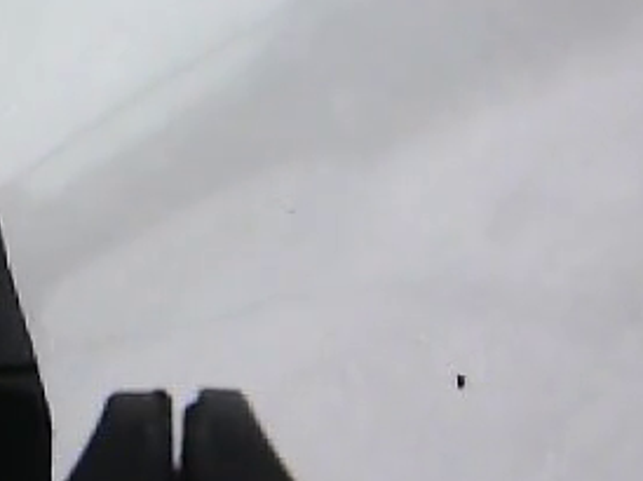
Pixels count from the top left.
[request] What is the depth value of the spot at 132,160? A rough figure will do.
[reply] 41 centimetres.
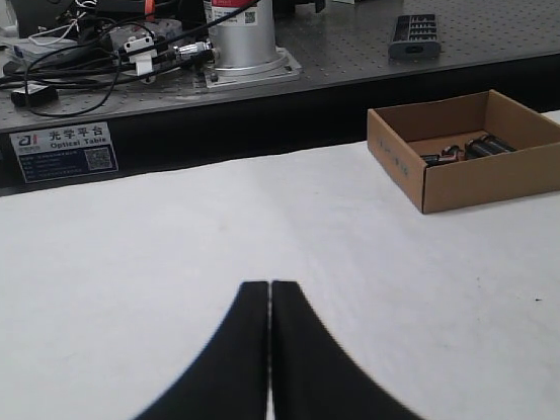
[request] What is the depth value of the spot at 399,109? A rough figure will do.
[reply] 57 centimetres.
